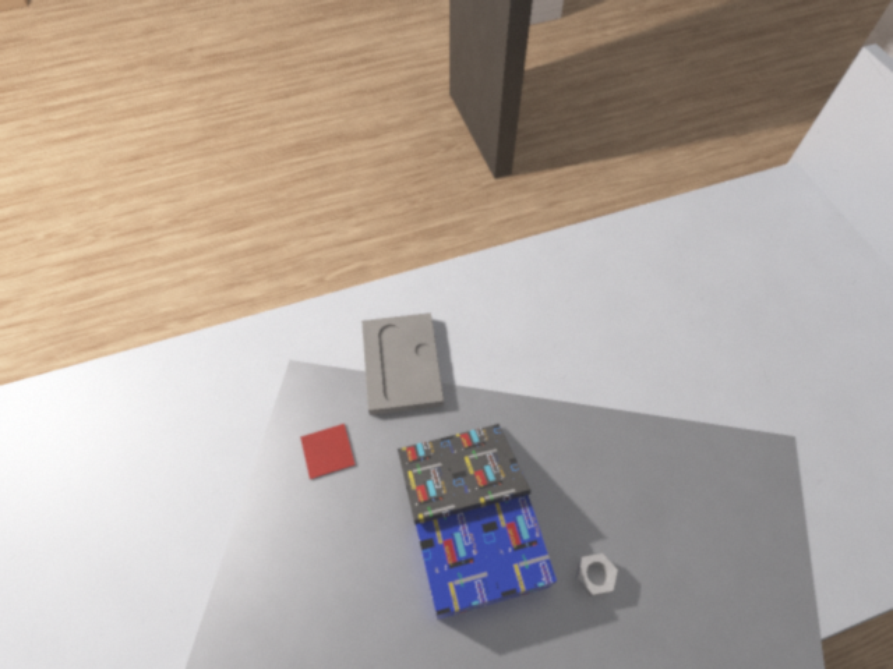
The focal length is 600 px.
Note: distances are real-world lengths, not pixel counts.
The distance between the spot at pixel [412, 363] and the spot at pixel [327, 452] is 15.5 centimeters.
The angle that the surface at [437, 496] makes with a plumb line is 60°.
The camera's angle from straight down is 30°.
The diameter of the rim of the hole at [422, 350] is 2.1 centimeters.
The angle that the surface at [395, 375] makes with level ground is 0°.
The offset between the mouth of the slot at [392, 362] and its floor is 0.4 centimeters.
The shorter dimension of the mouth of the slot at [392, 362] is 3.1 centimeters.
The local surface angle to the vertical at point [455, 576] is 90°.
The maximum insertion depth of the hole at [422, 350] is 0.3 centimeters.
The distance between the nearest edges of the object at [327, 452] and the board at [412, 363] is 3.3 centimeters.
